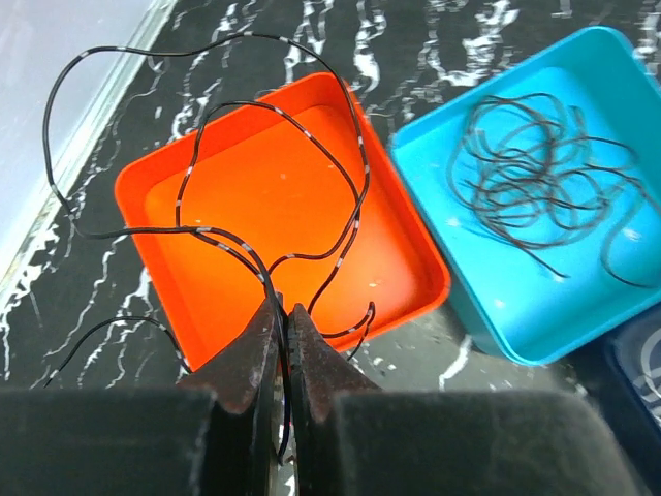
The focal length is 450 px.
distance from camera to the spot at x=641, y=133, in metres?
0.352 metres
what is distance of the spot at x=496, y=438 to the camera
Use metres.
0.032 metres
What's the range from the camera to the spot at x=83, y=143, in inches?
14.4 inches
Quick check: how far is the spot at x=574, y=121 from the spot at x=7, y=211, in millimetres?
471 millimetres
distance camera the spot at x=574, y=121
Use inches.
14.7 inches
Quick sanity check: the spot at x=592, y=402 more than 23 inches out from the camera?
no
